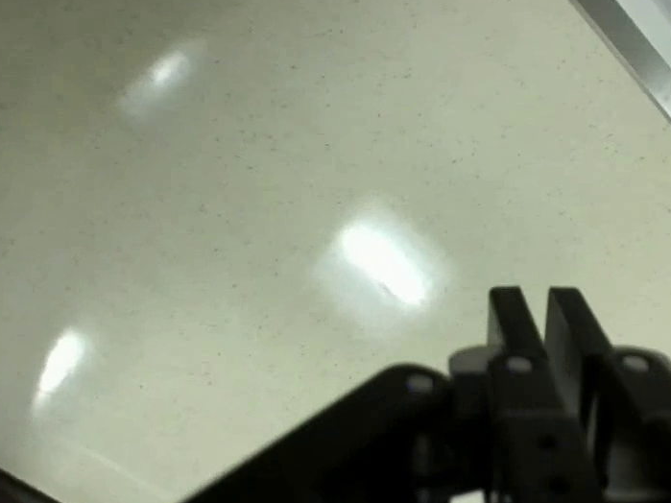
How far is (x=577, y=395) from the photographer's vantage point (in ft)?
0.43

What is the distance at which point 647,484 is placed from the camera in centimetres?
10.0

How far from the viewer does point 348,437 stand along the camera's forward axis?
0.345ft

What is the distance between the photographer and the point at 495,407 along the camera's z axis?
111 millimetres

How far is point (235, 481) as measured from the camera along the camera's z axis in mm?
98

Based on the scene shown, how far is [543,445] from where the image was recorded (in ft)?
0.31

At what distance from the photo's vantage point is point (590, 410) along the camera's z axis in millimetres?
126

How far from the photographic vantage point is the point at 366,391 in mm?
118

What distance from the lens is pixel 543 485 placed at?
0.09 m

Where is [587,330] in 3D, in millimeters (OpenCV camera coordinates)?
(51, 16, 139)

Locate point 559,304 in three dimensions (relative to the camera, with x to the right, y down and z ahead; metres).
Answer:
(0.050, 0.012, 0.152)

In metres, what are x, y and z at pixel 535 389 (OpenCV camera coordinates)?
(0.034, 0.024, 0.117)
